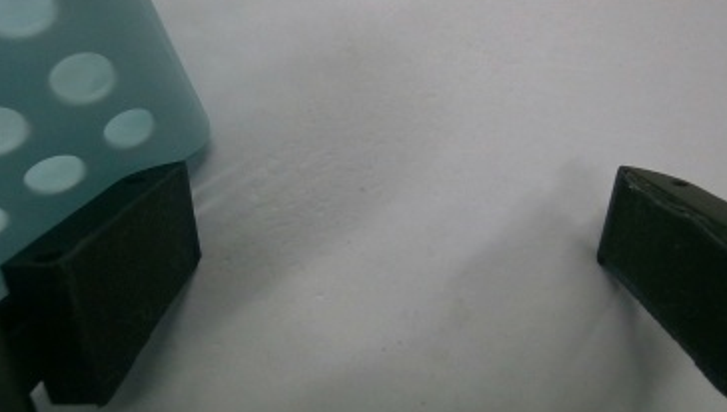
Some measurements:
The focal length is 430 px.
Given the teal perforated basket @ (38, 83) and the point at (640, 149), return the one farther from the camera. Answer in a sentence.
Of the teal perforated basket @ (38, 83) and the point at (640, 149), the one with the larger depth is the point at (640, 149).
Is the point at (428, 233) at less than 6 cm from the camera? Reply YES or NO.
NO
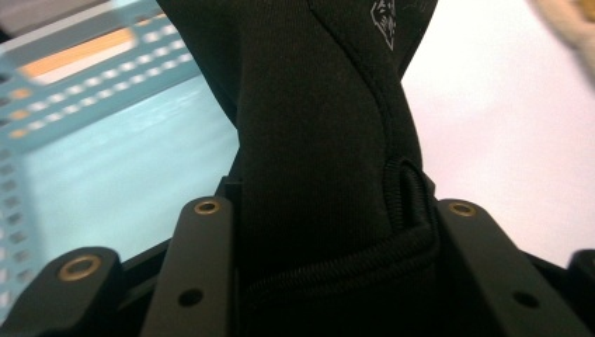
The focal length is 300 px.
Given the point at (539, 242) and the point at (334, 163), return the one farther from the camera. Answer in a sentence.
Of the point at (539, 242) and the point at (334, 163), the one with the larger depth is the point at (539, 242).
Is the point at (567, 153) at less than 60 cm from the camera? Reply YES or NO.
YES
